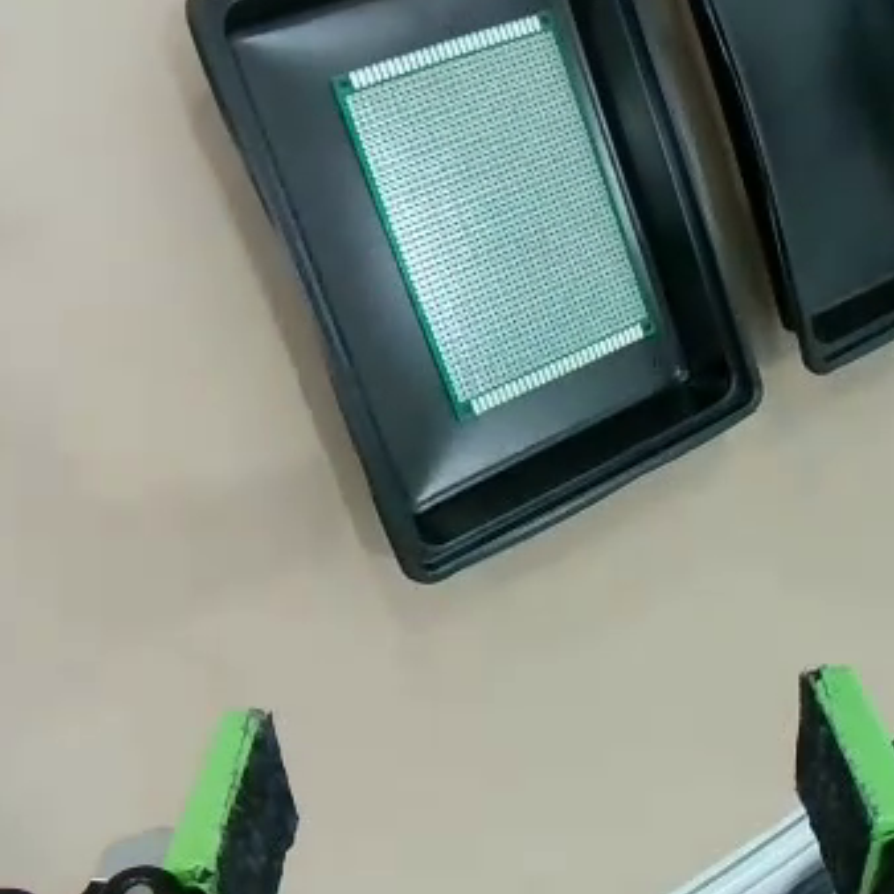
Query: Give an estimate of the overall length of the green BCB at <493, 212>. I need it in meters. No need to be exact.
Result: 0.12 m
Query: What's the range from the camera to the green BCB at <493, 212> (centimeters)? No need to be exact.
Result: 31 cm
